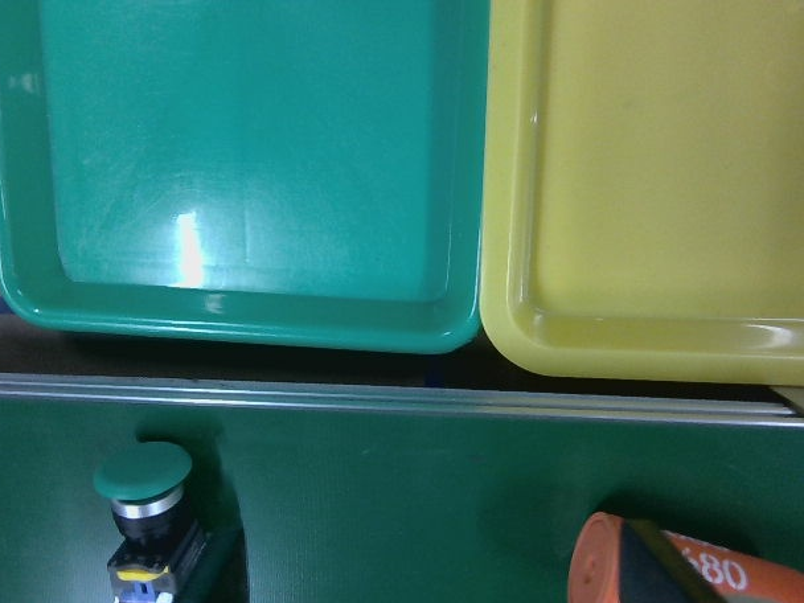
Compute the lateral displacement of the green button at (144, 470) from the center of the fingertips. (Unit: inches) left: 4.5
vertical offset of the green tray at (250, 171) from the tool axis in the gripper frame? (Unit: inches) up: 4.5
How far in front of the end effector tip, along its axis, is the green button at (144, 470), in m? 0.099
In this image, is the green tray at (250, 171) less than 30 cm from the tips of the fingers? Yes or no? Yes.
